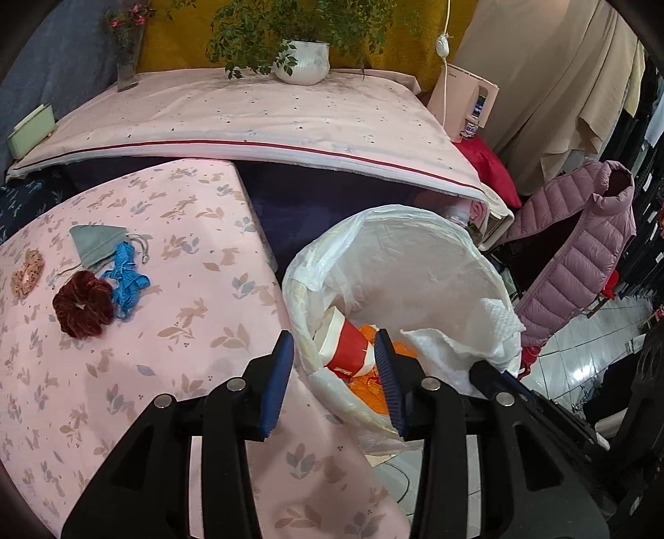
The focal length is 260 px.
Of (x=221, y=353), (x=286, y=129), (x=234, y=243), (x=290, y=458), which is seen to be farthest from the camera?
(x=286, y=129)

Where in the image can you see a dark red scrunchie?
[83, 307]

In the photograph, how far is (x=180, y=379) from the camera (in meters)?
0.163

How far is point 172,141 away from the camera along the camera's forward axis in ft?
1.035

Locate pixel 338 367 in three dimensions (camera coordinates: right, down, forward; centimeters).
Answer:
(0.7, 12.8, 31.5)

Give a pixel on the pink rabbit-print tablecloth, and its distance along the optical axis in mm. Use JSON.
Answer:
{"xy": [145, 353], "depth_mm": 166}

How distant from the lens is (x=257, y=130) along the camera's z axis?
340mm

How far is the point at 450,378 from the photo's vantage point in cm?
15.6

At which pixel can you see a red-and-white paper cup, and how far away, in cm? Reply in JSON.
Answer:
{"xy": [349, 353], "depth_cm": 32.4}

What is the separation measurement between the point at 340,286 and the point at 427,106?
74.3cm

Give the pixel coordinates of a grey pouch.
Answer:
(96, 247)

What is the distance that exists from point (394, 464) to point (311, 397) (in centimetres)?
86.5

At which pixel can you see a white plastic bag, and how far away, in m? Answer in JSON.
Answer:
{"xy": [419, 253], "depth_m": 0.332}

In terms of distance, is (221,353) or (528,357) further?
(528,357)

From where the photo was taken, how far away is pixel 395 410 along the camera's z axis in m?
0.075

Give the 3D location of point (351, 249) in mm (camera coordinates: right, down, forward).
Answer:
(23, -23, 305)

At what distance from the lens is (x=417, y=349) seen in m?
0.164

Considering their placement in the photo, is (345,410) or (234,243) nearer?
(345,410)

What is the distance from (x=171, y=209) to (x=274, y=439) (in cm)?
27.9

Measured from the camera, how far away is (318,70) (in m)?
0.542

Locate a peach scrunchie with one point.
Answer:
[27,272]

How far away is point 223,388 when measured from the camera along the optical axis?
0.076m

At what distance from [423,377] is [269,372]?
5.7 cm
